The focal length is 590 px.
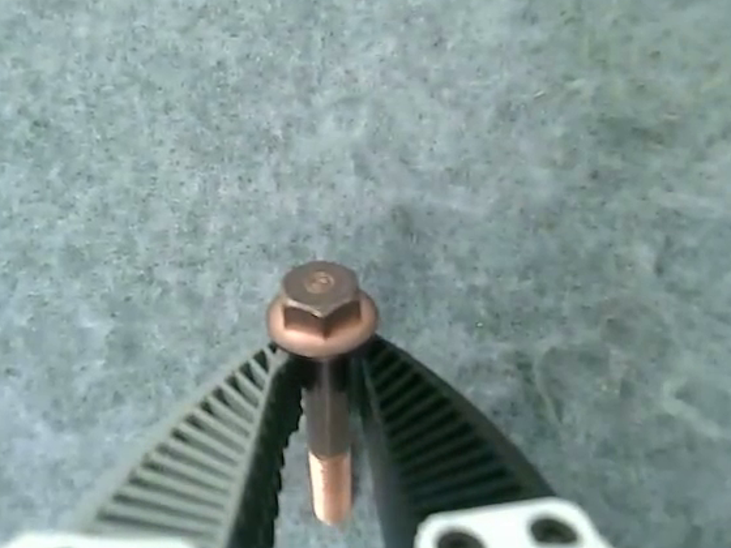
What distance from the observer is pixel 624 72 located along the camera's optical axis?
13.9 cm

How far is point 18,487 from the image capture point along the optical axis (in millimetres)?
144

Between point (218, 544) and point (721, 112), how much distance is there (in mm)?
139

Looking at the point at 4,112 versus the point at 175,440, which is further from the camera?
the point at 4,112

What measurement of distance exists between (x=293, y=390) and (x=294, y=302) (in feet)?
0.066

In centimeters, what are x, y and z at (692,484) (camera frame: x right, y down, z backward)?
(7.4, 4.8, -13.3)

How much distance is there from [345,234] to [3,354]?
90 millimetres

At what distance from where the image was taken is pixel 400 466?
0.290 ft

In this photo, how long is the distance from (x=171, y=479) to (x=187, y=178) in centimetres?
8.2

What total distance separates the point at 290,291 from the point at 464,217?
2.07 inches

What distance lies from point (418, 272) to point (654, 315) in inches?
2.17

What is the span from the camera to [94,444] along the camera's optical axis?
0.471ft

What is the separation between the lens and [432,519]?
0.075m

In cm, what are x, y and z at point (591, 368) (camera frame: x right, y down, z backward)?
(5.2, 2.2, -13.6)

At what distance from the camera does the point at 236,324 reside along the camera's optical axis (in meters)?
0.142

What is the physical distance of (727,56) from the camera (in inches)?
5.43

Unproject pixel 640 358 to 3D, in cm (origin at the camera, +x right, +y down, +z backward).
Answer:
(6.3, 1.9, -13.6)

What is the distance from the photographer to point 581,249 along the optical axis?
13.7cm

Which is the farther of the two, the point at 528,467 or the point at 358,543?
the point at 358,543

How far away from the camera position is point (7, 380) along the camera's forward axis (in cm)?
14.6
